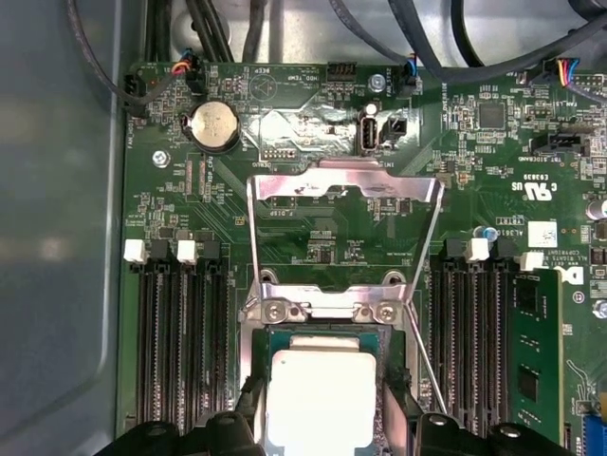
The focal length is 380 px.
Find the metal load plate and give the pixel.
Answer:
[345,176]

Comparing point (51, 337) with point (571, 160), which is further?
point (571, 160)

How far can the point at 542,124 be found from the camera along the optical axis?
0.556 feet

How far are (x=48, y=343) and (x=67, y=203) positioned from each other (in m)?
0.047

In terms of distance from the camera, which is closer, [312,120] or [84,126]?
[84,126]

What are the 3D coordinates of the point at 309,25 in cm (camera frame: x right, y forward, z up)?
(0.4, 18.5, 10.3)

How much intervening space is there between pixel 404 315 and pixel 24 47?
16.3cm

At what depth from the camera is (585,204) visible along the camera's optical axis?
168mm

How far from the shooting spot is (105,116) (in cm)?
15.5

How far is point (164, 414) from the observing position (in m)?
0.160

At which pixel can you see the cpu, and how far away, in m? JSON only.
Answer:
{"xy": [319, 395], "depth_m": 0.143}

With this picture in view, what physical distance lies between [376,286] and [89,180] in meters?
0.123

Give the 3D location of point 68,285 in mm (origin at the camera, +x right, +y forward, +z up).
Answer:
(-82, 131, -18)

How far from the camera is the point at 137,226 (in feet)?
0.541

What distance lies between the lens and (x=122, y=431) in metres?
0.159

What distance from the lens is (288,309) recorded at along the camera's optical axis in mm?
158

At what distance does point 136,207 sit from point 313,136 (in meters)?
0.085

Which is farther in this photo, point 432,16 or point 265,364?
point 432,16

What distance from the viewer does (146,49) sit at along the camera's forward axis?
0.181 m
